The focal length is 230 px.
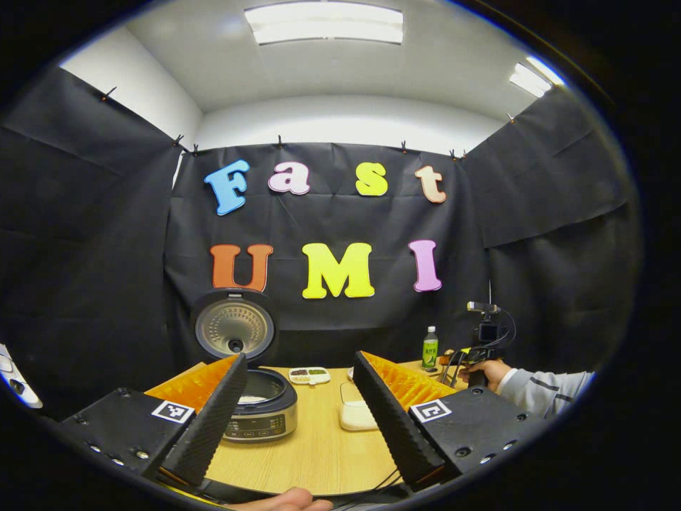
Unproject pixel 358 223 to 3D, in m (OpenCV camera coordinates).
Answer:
(0.091, -0.174, 1.093)

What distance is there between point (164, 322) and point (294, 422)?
875 millimetres

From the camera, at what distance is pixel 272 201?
1060mm

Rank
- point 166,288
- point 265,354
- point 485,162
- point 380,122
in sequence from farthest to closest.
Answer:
point 380,122
point 485,162
point 166,288
point 265,354

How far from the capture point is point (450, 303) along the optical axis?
1.012 meters

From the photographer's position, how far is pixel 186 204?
0.962 m

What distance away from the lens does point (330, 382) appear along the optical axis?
69.9cm

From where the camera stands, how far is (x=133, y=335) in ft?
1.969

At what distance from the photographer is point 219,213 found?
99.5cm

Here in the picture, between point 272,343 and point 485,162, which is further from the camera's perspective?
point 485,162

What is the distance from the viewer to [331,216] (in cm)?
108.5

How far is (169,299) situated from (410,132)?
216.7 centimetres

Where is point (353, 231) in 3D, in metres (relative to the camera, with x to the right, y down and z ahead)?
(0.065, -0.129, 1.083)

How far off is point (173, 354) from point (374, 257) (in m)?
1.152

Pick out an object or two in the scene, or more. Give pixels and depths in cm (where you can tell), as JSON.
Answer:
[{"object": "white container", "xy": [355, 415], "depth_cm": 41.8}, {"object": "tabletop", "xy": [316, 454]}, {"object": "rice cooker", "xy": [260, 411], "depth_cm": 30.0}]

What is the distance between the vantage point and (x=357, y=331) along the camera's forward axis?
3.238ft

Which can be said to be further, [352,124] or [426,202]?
[352,124]

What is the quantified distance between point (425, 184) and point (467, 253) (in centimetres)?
48.7
